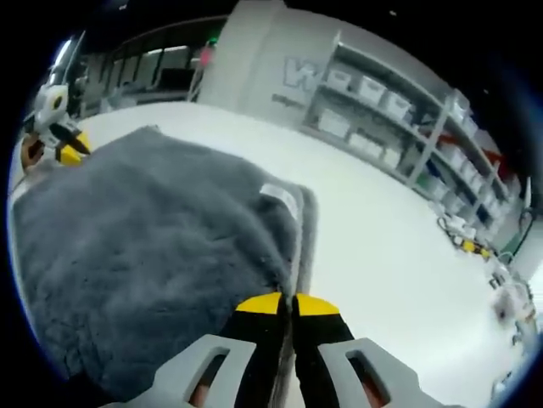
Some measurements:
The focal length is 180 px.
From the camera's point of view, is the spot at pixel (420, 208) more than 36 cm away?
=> Yes.
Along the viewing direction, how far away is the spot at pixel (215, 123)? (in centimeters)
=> About 50.3 cm from the camera.
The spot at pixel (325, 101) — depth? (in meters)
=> 2.042 m, roughly.
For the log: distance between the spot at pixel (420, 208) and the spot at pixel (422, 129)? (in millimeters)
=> I'd say 1942 mm.
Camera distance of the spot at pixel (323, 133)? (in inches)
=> That's 76.8 in.
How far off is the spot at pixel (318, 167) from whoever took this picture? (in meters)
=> That's 0.435 m.
